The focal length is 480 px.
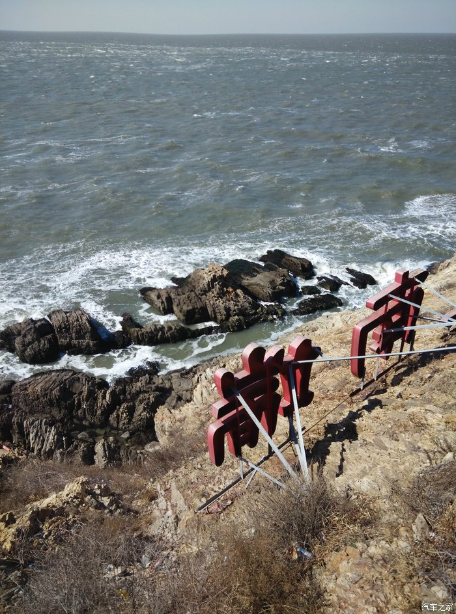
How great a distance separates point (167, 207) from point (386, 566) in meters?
24.6

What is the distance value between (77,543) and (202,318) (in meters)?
12.0

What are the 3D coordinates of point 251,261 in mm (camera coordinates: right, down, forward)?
(1071, -2068, 21609)

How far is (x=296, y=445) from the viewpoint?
7191 mm

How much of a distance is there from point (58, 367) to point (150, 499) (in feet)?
30.3

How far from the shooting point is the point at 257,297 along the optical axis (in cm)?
1905

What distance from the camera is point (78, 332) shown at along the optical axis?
55.9 feet

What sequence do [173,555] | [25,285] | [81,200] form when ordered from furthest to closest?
1. [81,200]
2. [25,285]
3. [173,555]

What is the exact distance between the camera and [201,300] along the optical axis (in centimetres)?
1816

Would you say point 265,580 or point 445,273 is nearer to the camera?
point 265,580

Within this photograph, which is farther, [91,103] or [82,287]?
[91,103]

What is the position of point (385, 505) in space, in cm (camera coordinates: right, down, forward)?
(185, 233, 563)

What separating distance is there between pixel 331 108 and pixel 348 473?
50491 millimetres

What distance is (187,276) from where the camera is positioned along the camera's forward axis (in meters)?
20.4

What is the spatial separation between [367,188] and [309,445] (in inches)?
994

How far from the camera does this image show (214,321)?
1797 cm

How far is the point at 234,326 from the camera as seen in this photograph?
17.6m

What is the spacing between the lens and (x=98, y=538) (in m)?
6.54

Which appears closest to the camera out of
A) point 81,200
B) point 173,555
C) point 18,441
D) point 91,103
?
point 173,555

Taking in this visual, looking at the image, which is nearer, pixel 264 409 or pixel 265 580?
pixel 265 580

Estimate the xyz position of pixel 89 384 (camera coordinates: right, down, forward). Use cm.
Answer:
(-416, 232, 1441)

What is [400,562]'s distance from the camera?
479 centimetres

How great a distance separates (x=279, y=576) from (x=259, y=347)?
275cm
